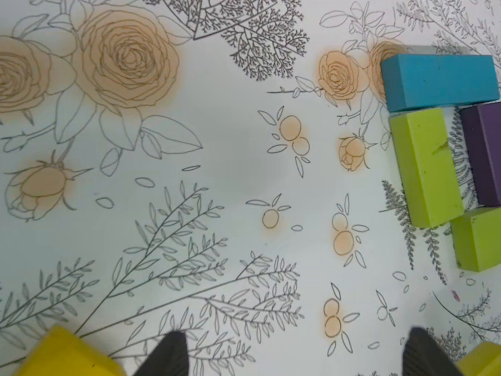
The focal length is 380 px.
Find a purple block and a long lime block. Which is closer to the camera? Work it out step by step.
Purple block: pixel (486, 130), depth ≈ 23.8 cm
Long lime block: pixel (420, 130), depth ≈ 20.8 cm
Compare the depths: 20.8 < 23.8
Closer: long lime block
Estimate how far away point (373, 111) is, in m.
0.21
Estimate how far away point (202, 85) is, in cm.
16.6
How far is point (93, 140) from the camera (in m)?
0.14
